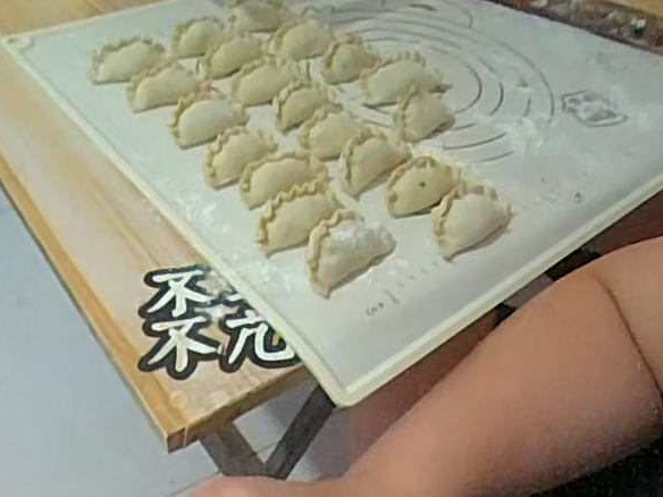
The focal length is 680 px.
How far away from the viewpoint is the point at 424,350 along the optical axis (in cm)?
35.1

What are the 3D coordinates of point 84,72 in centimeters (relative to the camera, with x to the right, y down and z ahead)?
(-17.5, -12.5, 48.8)

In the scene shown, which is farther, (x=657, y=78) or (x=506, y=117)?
(x=657, y=78)

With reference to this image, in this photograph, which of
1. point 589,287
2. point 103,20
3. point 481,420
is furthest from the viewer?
point 103,20

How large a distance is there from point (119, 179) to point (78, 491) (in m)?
0.513

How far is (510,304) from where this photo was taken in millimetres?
387

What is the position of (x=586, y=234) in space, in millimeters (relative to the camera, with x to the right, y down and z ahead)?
(161, -9, 426)

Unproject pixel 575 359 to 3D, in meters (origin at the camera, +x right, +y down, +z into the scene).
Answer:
(0.124, 0.057, 0.346)

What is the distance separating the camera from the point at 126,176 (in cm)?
41.1

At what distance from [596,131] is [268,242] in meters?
0.280

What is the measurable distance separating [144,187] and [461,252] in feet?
0.623

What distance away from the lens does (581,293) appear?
37.2 centimetres

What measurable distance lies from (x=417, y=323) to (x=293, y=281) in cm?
6.9

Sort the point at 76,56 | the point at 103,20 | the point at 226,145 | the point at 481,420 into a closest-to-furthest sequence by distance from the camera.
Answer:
the point at 481,420
the point at 226,145
the point at 76,56
the point at 103,20

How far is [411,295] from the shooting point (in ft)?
1.204

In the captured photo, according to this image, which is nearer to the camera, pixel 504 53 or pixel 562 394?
pixel 562 394

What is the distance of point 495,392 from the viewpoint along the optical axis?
1.083 ft

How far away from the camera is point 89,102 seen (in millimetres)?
467

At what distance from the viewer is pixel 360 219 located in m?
0.384

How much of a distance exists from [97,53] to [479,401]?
366 millimetres

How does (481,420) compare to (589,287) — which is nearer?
(481,420)

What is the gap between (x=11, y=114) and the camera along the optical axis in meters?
0.449

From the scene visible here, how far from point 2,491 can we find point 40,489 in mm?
57
